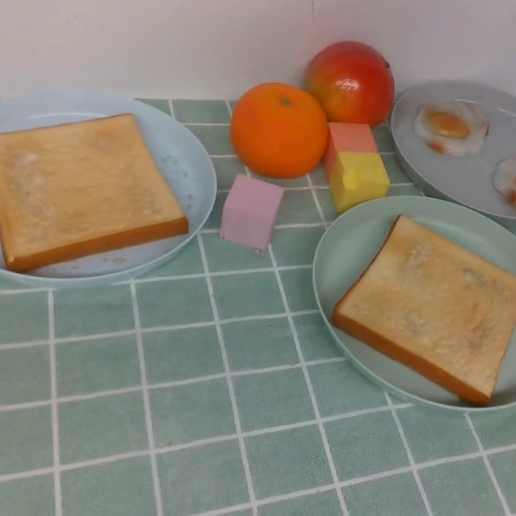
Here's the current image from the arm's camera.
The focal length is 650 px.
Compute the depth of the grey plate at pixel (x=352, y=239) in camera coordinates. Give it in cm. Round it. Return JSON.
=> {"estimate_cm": 48}
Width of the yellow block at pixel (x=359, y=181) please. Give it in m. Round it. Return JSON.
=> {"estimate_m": 0.04}
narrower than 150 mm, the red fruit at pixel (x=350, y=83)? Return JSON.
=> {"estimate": true}
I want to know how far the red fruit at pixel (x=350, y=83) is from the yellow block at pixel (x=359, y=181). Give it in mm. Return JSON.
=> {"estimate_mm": 88}
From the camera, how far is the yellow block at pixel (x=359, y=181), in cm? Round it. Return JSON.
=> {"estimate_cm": 49}
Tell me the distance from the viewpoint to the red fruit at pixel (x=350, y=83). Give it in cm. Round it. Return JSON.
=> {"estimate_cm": 52}
